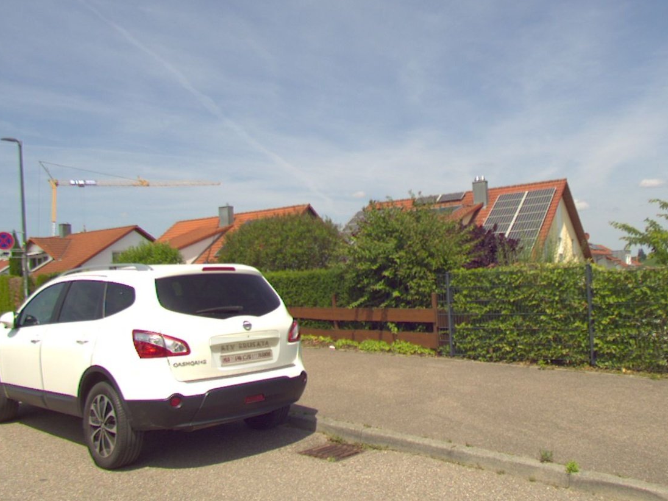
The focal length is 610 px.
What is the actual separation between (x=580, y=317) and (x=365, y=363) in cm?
315

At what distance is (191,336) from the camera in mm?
4823

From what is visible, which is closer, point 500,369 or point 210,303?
point 210,303

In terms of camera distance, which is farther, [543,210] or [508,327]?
[543,210]

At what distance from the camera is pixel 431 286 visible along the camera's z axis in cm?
964

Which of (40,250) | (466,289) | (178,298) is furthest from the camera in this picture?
(40,250)

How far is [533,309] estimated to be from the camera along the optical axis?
8380 millimetres

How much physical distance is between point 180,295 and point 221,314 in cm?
37

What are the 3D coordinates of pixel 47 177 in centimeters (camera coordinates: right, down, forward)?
(-3574, -878, 8004)

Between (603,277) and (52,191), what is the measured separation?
82478 millimetres

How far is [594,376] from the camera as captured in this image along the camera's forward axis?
281 inches

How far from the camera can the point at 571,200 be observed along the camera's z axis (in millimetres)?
31314

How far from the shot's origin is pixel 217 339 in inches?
194

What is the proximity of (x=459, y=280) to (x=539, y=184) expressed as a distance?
2382 centimetres

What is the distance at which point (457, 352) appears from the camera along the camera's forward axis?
30.2 ft

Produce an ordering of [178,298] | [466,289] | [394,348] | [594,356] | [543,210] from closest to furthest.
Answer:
[178,298] < [594,356] < [466,289] < [394,348] < [543,210]

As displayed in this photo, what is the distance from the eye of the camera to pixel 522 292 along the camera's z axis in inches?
330

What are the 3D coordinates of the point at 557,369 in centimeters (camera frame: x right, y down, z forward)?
(291, 149, 762)

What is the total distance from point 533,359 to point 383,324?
2.90 metres

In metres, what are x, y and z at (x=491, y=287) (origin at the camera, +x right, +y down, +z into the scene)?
(2.34, 0.53, 8.86)

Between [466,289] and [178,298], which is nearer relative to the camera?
[178,298]

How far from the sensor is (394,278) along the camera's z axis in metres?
10.5

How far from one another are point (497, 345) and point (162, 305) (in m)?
5.34
